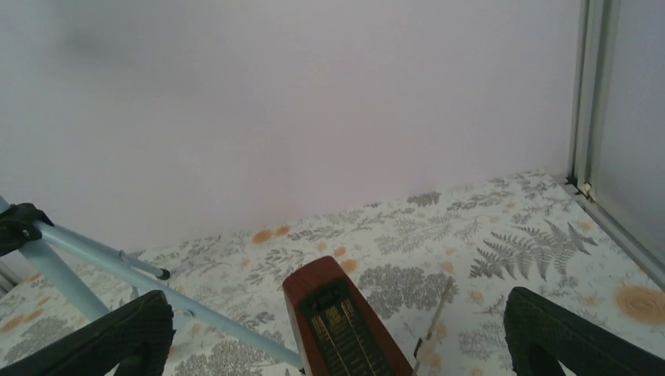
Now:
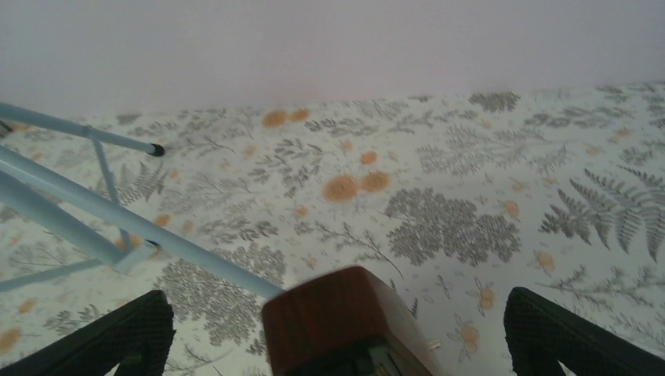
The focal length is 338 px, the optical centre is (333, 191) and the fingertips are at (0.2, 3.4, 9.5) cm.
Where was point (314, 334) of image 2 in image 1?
[312, 283]
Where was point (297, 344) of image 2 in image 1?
[304, 288]
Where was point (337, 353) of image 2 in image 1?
[324, 287]
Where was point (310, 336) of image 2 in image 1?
[310, 284]
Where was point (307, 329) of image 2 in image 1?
[308, 282]
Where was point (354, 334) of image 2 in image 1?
[331, 278]
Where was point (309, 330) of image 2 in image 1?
[309, 283]
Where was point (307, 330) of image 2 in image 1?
[308, 283]
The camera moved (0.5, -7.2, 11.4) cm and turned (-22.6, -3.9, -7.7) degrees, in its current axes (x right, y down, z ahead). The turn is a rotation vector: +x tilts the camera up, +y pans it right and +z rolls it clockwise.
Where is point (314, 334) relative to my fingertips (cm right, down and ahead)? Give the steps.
In image 1: (312, 283)
Lens distortion: small
Without the rotation = (312, 283) rotated by (22.6, 3.9, 7.7) degrees = (333, 146)
Parallax in y = 146 − 334 = -188 px
Pixels from centre = 146 − 191 = -45 px
Depth = (focal length × move down − pixels from centre × move ahead) ÷ parallax = (338 × (-7.2) − (-45) × 11.4) ÷ (-188) = (-2433.6 − (-513)) ÷ (-188) = -1920.6 ÷ (-188) = 10.2 cm
Right of the camera = (x − centre x) × depth ÷ focal length = (314 − 333) × 10.2 ÷ 338 = -0.6 cm
Down from the camera = (y − centre y) × depth ÷ focal length = (334 − 191) × 10.2 ÷ 338 = 4.3 cm
From the fingertips = (right, down, depth) − fingertips = (-0.6, 4.3, 10.2) − (0.2, 3.4, 9.5) = (-0.8, 0.9, 0.7) cm
Between the fingers? maybe
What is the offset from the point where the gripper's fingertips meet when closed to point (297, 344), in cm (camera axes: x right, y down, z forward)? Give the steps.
In image 1: (304, 288)
Lens distortion: small
Without the rotation = (304, 288) rotated by (22.6, 3.9, 7.7) degrees = (324, 149)
Parallax in y = 149 − 344 = -195 px
Pixels from centre = 149 − 191 = -42 px
Depth = (focal length × move down − pixels from centre × move ahead) ÷ parallax = (338 × (-7.2) − (-42) × 11.4) ÷ (-195) = (-2433.6 − (-478.8)) ÷ (-195) = -1954.8 ÷ (-195) = 10.0 cm
Right of the camera = (x − centre x) × depth ÷ focal length = (297 − 333) × 10.0 ÷ 338 = -1.1 cm
Down from the camera = (y − centre y) × depth ÷ focal length = (344 − 191) × 10.0 ÷ 338 = 4.5 cm
From the fingertips = (right, down, depth) − fingertips = (-1.1, 4.5, 10.0) − (0.2, 3.4, 9.5) = (-1.3, 1.1, 0.5) cm
Between the fingers? maybe
